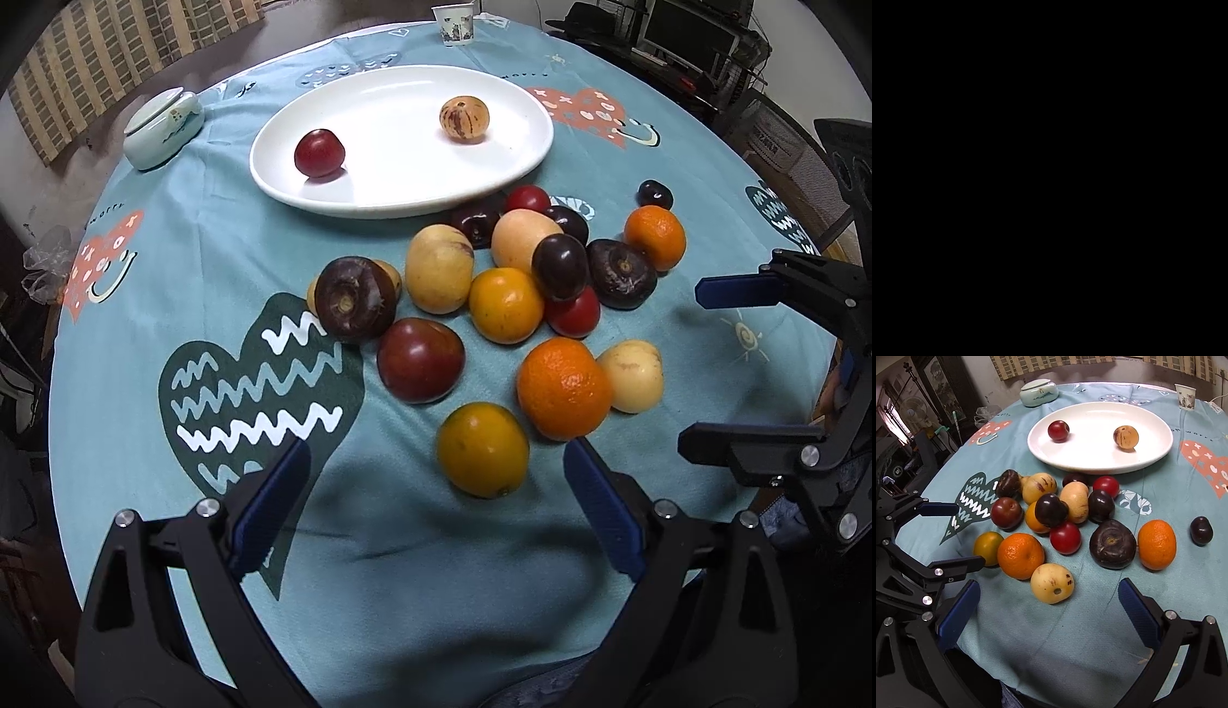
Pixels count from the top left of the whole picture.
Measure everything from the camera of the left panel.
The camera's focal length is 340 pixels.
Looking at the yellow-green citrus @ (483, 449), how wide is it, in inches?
Somewhere near 1.5 inches.
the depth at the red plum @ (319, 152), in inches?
Roughly 7.9 inches from the viewpoint.
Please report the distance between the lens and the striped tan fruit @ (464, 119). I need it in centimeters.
It's 21.9 centimeters away.
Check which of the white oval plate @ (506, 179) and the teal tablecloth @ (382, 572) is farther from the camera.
The white oval plate is the farther one.
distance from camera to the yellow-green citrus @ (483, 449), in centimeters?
About 12.1 centimeters from the camera.
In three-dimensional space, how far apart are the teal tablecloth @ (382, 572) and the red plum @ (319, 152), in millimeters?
They're about 260 millimeters apart.
